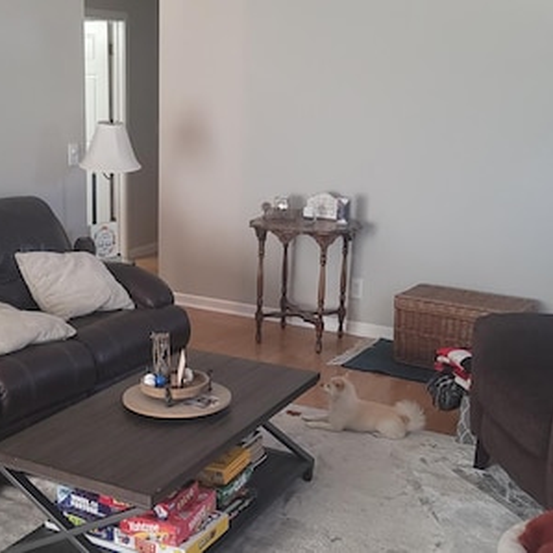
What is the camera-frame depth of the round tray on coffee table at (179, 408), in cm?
264.5
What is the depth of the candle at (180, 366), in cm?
277.1
